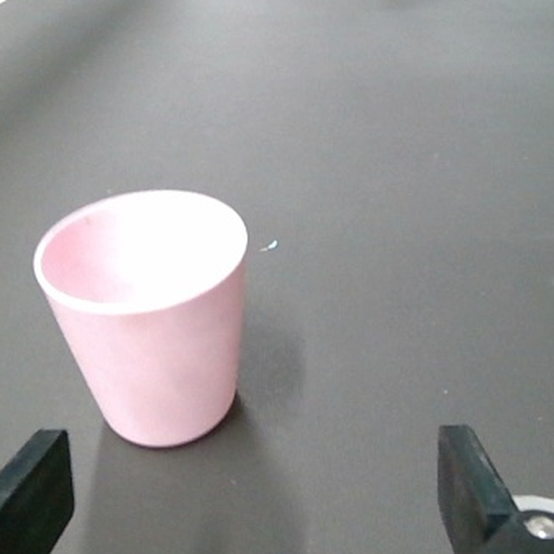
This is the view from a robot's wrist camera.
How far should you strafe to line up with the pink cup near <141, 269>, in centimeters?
My estimate is 5.7 cm left.
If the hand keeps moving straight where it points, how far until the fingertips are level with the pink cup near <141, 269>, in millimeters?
Close to 110 mm.
